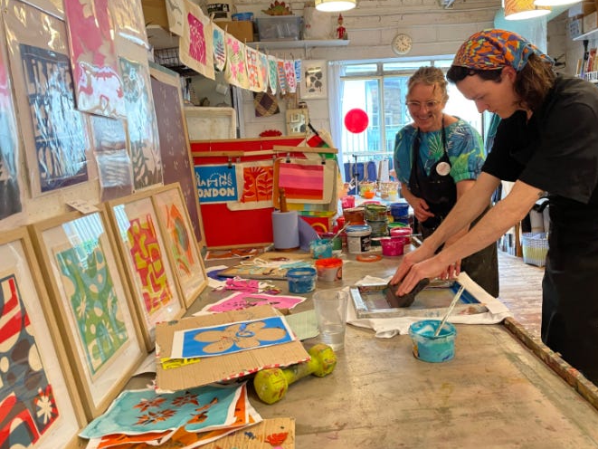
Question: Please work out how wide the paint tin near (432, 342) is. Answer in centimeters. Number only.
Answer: 11.5

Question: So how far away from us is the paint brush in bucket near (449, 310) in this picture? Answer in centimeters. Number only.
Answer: 177.5

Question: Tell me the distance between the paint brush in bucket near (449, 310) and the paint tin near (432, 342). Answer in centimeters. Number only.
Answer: 12.7

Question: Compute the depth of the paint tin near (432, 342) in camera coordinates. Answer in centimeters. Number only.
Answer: 168.1

